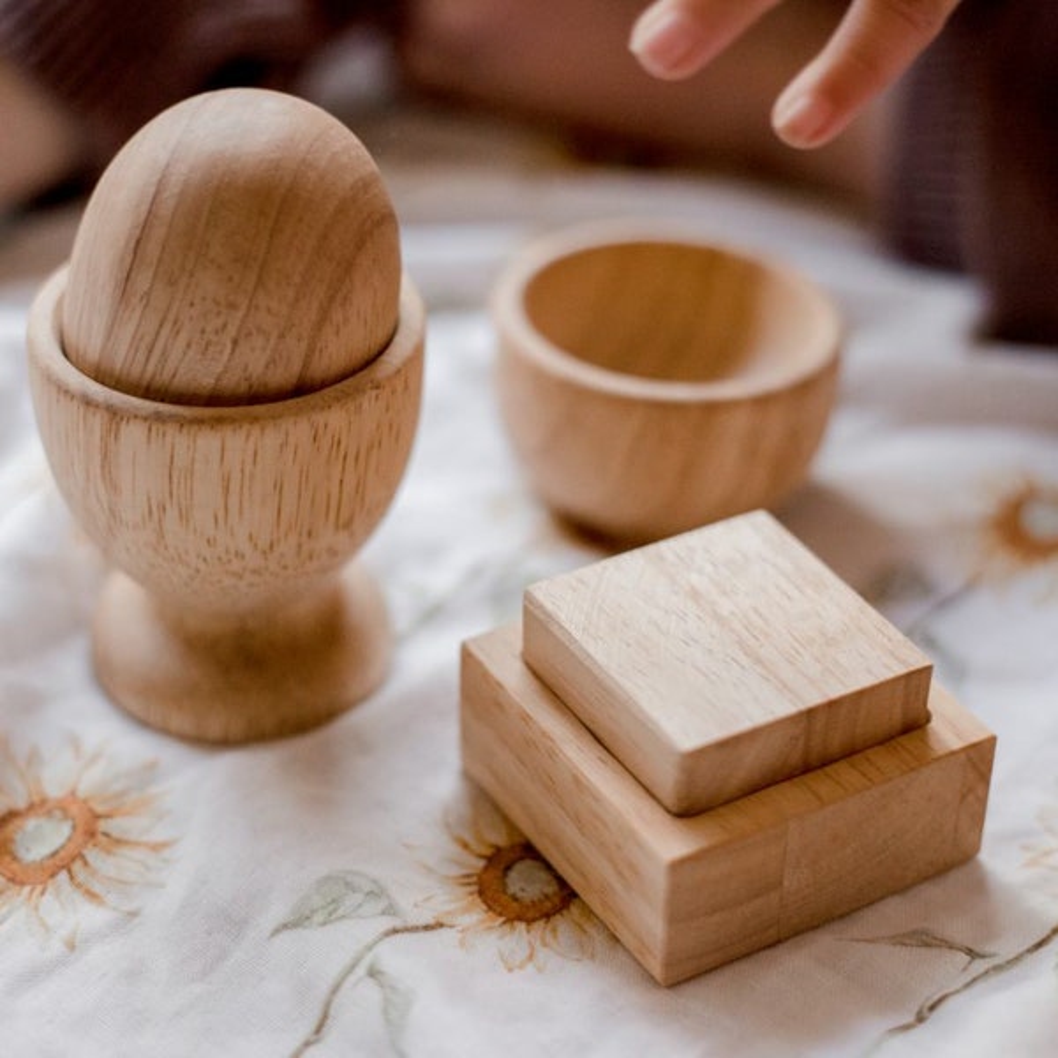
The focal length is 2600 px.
The estimated depth of the wooden egg cup seen at column 233, row 535 from the camera is 402 mm.
The estimated depth of the stacked wooden block seen at column 722, row 745 from the camera is 382 mm.
From the image, the width of the stacked wooden block seen at column 722, row 745 is estimated at 73 mm.
The wooden egg cup seen at column 233, row 535 and the stacked wooden block seen at column 722, row 745 sit about 83 mm from each other.
In real life, the wooden egg cup seen at column 233, row 535 is about 81 mm long.
